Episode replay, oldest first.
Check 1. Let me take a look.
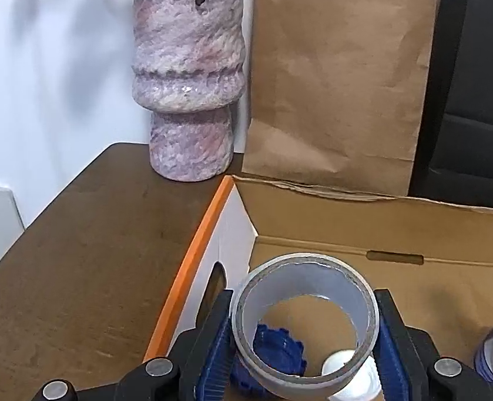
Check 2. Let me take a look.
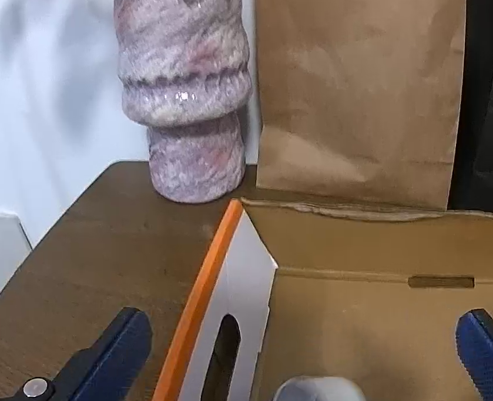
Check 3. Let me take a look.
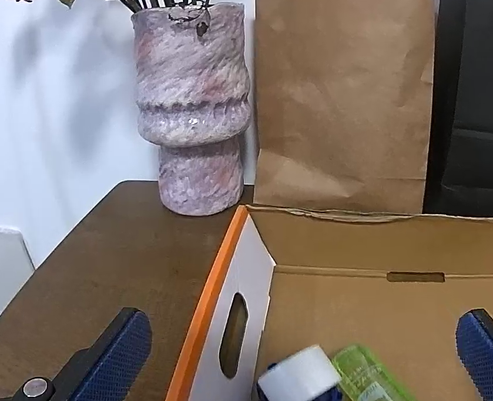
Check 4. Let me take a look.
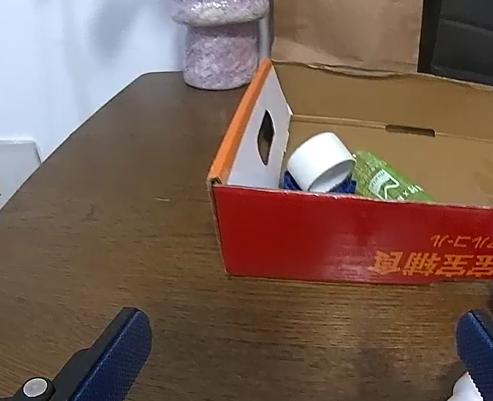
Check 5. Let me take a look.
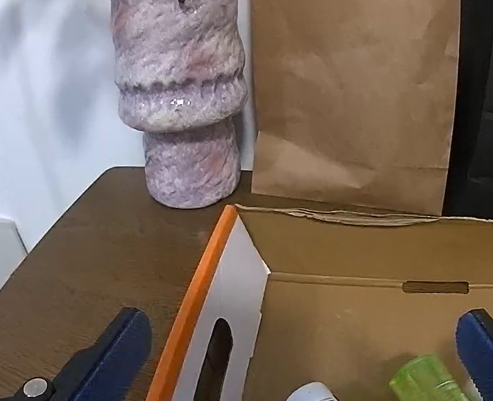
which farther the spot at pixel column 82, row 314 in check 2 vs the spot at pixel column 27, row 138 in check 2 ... the spot at pixel column 27, row 138 in check 2
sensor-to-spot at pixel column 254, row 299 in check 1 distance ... 115 millimeters
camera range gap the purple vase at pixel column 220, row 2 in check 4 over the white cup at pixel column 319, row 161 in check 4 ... 152 millimeters
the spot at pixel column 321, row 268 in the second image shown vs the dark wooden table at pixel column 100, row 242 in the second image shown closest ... the spot at pixel column 321, row 268 in the second image shown
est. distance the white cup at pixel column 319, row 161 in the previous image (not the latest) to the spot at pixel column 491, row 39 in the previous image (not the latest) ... 330 millimeters
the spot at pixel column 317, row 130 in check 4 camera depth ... 367 millimeters
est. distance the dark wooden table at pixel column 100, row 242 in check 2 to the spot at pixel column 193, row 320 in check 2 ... 209 millimeters
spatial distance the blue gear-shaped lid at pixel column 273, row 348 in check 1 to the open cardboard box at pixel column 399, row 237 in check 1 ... 166 millimeters
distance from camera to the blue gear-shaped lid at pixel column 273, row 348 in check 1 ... 225 millimeters
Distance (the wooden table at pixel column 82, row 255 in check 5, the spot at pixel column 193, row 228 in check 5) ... 117 millimeters
